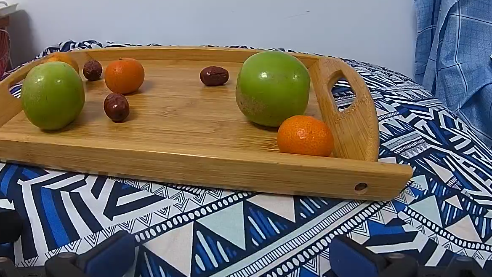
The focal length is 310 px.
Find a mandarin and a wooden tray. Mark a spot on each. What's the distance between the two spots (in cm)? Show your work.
Mandarin: pixel (304, 135), depth ≈ 18.4 cm
Wooden tray: pixel (169, 154), depth ≈ 17.9 cm
Difference across the image ≈ 8.0 cm
Depth difference = 18.4 - 17.9 = 0.5 cm
Distance = sqrt(difference across the image^2 + depth difference^2) = sqrt(8.0^2 + 0.5^2) = 8.0 cm
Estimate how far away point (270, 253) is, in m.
0.158
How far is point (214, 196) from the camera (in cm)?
19.1
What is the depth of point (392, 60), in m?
0.616
